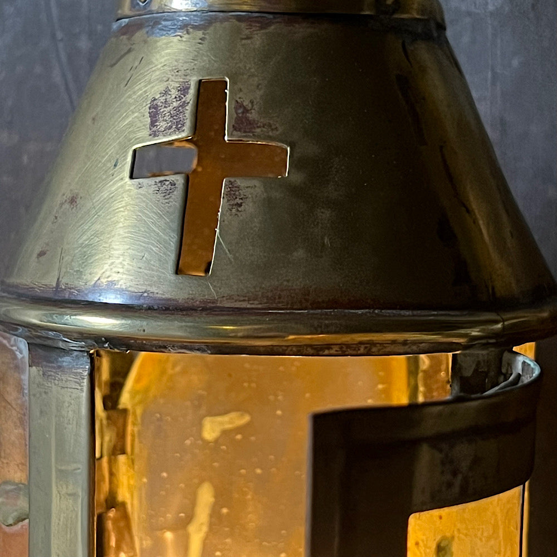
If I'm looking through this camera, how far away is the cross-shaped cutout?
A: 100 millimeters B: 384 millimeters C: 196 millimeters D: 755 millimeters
B
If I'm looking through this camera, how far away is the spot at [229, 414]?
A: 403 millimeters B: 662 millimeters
A
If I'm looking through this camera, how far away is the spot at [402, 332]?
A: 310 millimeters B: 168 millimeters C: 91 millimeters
A
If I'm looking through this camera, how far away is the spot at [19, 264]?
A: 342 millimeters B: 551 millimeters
A
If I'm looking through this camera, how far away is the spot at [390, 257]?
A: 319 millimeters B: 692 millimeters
A
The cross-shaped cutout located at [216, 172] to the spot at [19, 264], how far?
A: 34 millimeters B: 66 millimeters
B
